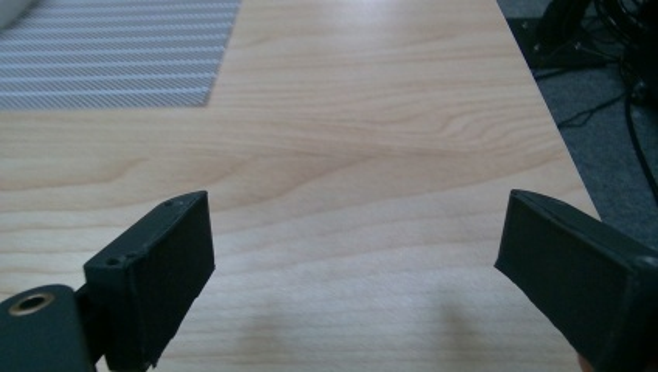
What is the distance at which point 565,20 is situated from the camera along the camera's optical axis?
1140 mm

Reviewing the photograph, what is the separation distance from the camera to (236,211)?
0.14 metres

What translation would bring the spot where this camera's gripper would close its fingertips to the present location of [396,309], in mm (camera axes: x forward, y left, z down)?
(7, -15, 37)

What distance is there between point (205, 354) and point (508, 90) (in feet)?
0.61

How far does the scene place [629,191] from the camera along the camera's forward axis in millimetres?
916

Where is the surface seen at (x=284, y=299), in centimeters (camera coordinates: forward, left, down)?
(12.3, 1.6, 4.2)

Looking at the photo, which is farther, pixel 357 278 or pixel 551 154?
pixel 551 154

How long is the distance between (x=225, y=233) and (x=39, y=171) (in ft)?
0.34

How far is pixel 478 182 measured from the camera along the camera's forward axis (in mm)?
147

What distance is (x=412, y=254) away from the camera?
0.428 ft

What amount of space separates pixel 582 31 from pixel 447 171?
4.707 ft

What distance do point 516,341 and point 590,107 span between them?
1.27m

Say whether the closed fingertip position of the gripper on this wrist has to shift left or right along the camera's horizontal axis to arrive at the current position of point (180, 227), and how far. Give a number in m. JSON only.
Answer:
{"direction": "left", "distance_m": 0.043}

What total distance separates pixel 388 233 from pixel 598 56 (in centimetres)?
139.9

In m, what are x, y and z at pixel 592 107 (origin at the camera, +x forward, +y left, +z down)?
(1.072, -0.845, -0.250)

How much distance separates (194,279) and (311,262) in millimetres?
53

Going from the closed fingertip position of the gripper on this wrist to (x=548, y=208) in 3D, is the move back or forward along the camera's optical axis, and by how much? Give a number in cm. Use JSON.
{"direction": "back", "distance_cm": 3.2}

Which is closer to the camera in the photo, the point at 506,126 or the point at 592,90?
the point at 506,126

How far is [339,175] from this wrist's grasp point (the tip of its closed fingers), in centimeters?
4.1

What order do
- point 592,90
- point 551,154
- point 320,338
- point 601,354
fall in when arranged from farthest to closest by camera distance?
point 592,90 → point 551,154 → point 320,338 → point 601,354

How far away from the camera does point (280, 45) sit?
0.21 metres

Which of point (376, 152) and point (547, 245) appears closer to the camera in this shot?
point (547, 245)

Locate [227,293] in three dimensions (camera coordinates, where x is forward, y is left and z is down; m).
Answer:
(0.125, 0.037, 0.040)

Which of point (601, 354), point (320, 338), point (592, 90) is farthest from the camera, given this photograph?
point (592, 90)

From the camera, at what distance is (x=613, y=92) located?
3.603 ft

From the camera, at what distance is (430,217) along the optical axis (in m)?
0.14

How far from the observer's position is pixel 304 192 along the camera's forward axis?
0.484 feet
